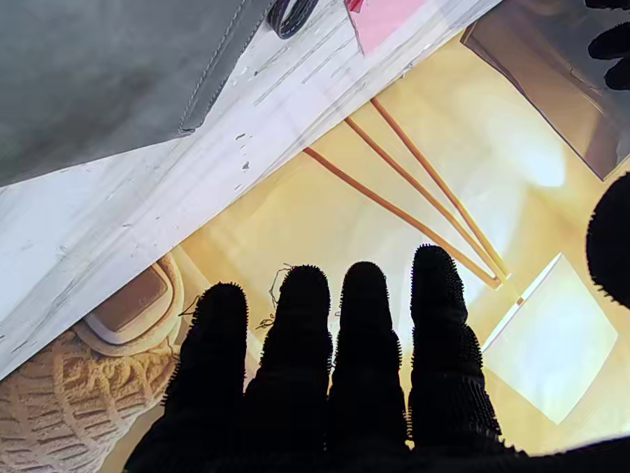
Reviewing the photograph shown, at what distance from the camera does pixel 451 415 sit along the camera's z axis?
0.09m

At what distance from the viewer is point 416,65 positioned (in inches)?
26.43

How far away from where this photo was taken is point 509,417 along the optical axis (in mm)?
511

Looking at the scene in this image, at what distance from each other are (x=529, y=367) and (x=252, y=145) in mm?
494

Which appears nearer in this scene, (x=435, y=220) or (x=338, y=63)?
(x=338, y=63)

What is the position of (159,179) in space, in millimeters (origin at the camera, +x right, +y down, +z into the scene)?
(-122, -46, 318)

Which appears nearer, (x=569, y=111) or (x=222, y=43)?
(x=222, y=43)

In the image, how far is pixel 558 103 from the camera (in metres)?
0.69

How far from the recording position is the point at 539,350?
542 mm

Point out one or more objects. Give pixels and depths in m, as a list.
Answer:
- pouch (49, 66): 0.142 m

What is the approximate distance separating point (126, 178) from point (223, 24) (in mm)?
139

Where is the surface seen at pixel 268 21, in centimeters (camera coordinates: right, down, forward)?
(-2.7, -12.9, 23.2)

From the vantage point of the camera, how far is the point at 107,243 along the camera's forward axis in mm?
354

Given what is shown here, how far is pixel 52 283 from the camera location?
13.50 inches

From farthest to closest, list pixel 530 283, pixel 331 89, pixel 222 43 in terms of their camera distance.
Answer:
pixel 530 283 → pixel 331 89 → pixel 222 43

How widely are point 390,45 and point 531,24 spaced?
504mm

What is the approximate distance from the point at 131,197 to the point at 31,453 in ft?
1.14

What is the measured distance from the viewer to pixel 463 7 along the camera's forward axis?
1.822 ft
